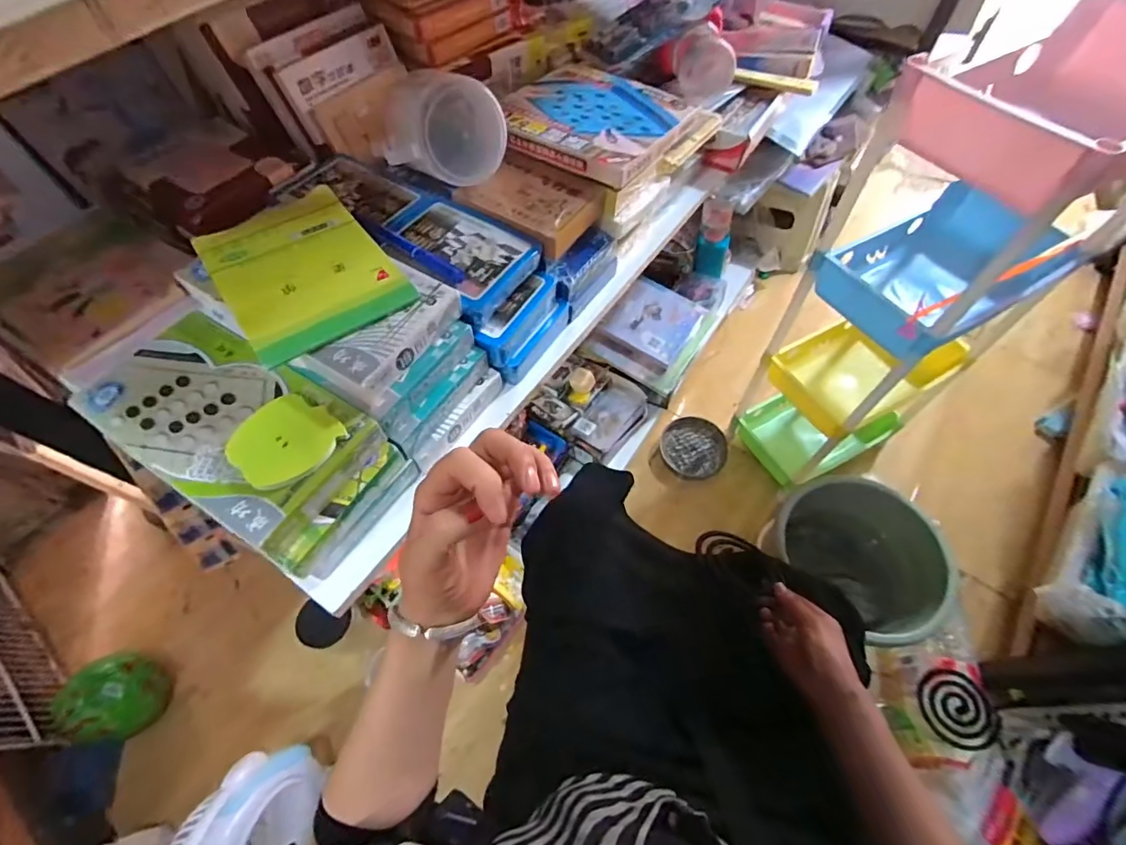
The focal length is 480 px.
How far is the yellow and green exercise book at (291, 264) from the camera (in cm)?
40.1
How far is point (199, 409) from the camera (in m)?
0.354
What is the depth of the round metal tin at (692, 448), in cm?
107.3
